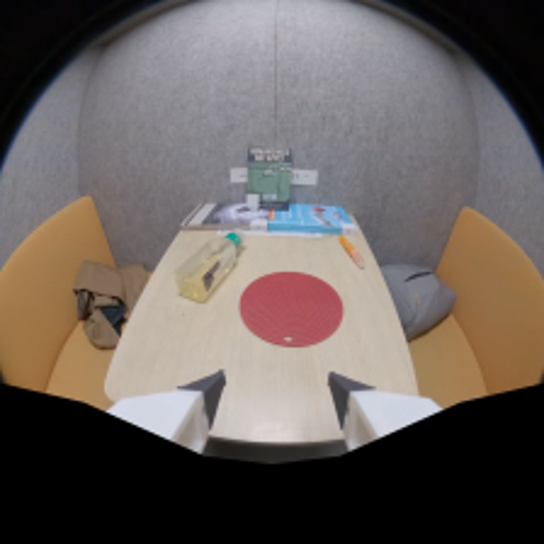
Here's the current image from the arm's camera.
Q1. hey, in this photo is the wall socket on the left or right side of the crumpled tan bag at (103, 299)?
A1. Right

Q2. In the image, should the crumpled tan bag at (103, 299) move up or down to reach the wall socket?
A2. Up

